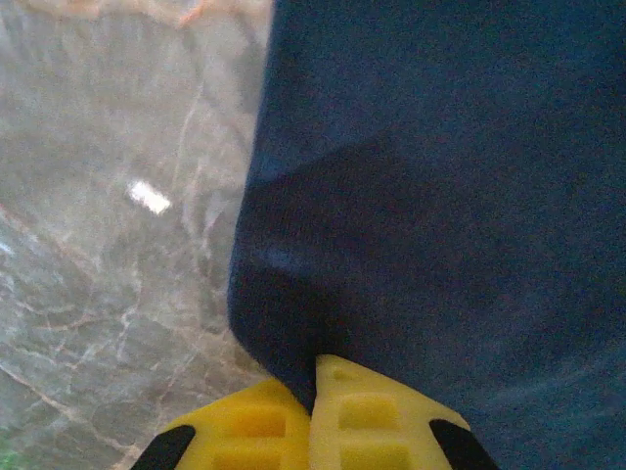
(1) What depth would a depth sensor at the camera report for pixel (168, 234) in centimeters?
Solution: Around 8.6 centimetres.
(2) What depth would a depth sensor at the camera report for pixel (48, 117) in centimeters?
Solution: Around 7.7 centimetres.
(3) What depth would a depth sensor at the camera report for pixel (291, 96) in centimeters?
Solution: Around 7.7 centimetres.
(4) What depth would a depth sensor at the camera report for pixel (96, 88) in centimeters?
Solution: Around 7.6 centimetres.
(5) What depth would a depth sensor at the camera report for pixel (259, 46) in centimeters?
Solution: Around 7.3 centimetres.
(6) What depth would a depth sensor at the camera report for pixel (456, 133) in centimeters?
Solution: Around 8.1 centimetres.
(7) Tell me the distance from the viewpoint to pixel (473, 300). Report lengths in centimeters.
Solution: Around 9.4 centimetres.
